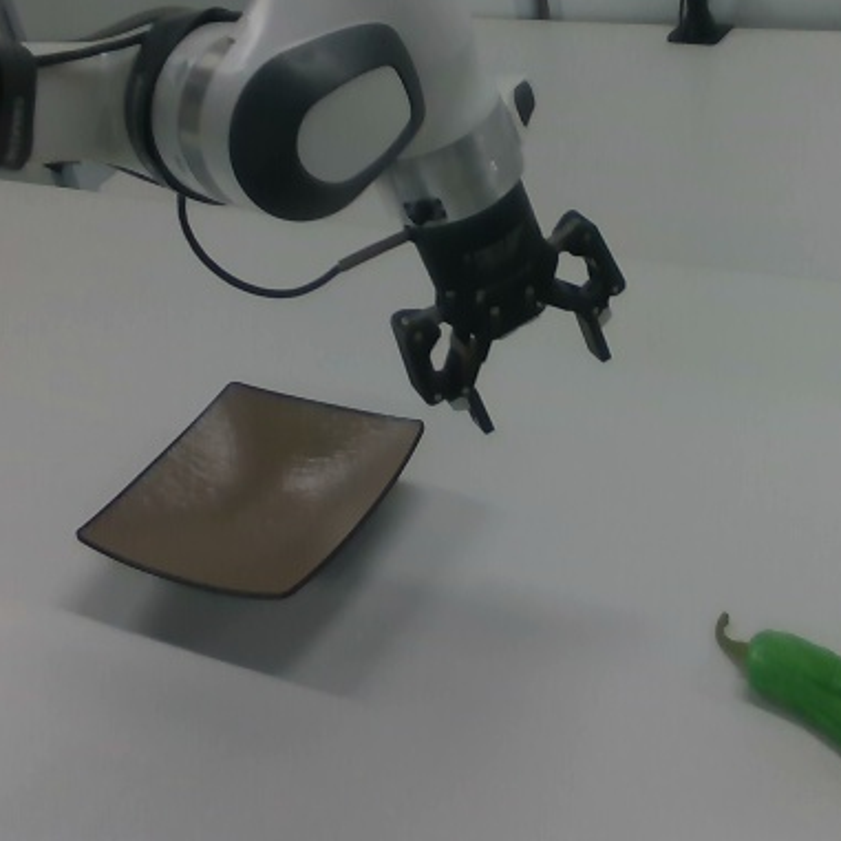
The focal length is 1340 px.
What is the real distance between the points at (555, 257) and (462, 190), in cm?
10.9
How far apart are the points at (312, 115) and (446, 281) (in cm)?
18.0
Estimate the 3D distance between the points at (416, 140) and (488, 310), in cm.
13.7
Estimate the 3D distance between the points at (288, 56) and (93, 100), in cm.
12.4
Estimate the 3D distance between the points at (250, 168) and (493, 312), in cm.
21.8
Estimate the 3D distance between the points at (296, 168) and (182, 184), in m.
0.09
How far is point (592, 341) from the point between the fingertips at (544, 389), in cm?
4.6
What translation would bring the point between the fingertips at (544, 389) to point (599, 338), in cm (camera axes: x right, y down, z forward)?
3.6, -3.4, -1.1
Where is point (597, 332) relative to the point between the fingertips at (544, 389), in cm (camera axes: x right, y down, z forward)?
3.4, -3.8, -1.4
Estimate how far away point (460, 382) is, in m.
0.84
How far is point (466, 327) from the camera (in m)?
0.83
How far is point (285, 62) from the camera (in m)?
0.65
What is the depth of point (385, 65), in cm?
67.0
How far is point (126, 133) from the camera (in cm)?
71.4
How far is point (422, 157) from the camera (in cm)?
73.4
